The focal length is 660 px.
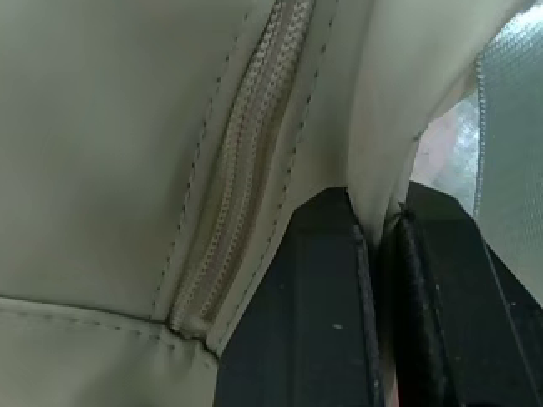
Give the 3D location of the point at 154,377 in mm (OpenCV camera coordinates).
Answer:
(-21, 32, 123)

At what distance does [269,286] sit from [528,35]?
2.60 inches

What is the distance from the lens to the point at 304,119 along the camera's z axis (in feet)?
0.331

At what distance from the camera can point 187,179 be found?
11.0 cm

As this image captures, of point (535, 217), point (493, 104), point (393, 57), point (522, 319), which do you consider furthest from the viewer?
point (535, 217)

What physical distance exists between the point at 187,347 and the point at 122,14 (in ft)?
0.190

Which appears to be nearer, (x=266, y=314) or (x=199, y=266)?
(x=266, y=314)

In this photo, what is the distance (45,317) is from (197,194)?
39mm

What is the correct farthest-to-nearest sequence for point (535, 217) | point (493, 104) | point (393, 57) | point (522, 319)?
point (535, 217), point (493, 104), point (393, 57), point (522, 319)

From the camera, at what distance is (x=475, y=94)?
0.105m

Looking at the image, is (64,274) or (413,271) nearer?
(413,271)

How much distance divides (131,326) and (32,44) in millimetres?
51

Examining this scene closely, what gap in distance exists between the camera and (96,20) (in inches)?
4.11

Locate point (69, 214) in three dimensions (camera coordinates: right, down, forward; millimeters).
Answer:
(-34, 2, 115)

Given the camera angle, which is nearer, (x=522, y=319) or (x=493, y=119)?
(x=522, y=319)

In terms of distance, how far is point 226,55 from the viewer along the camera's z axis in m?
0.102

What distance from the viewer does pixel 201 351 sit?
11.8 cm

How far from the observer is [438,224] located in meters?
0.077

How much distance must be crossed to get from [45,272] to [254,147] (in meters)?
0.046

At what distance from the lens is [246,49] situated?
0.329ft

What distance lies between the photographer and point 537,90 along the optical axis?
11.5 centimetres

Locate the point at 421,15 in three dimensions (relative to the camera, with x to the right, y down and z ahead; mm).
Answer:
(20, -25, 87)

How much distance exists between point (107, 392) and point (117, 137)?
0.165ft
